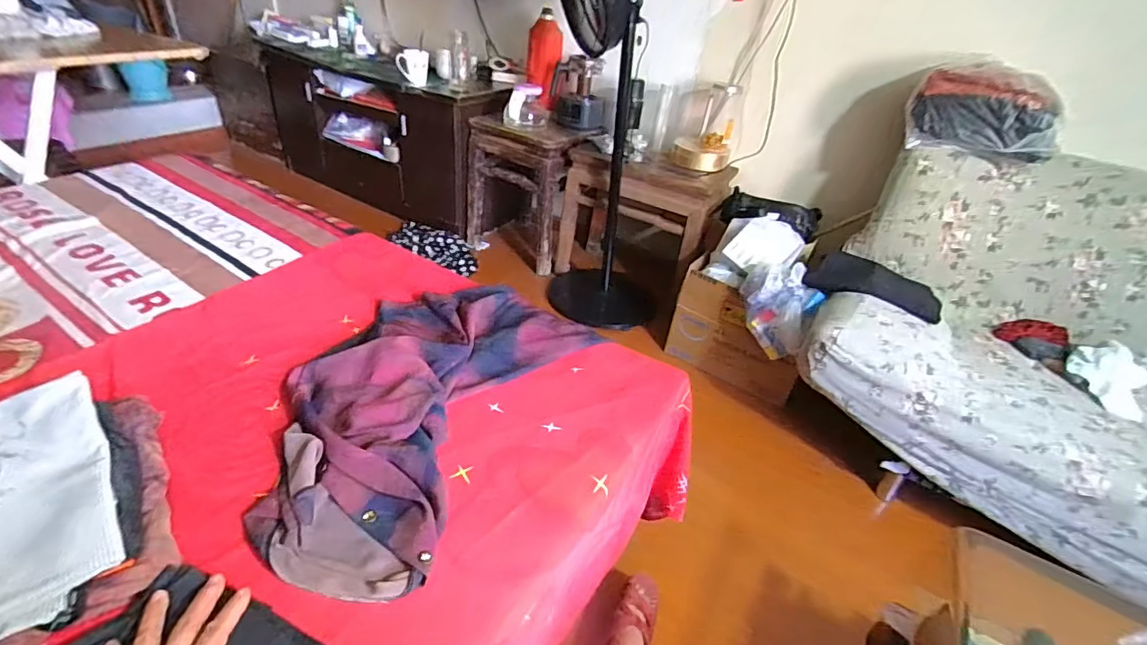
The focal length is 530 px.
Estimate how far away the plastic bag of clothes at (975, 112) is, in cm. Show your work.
Endpoints: (909, 101), (1061, 121)
Actual size ≈ 40.1 cm
Apparent size = √((1061 - 909)² + (121 - 101)²) = 153 px
Distance from the camera = focal length · actual size / apparent size = 530 · 40.1 / 153 = 138.9 cm
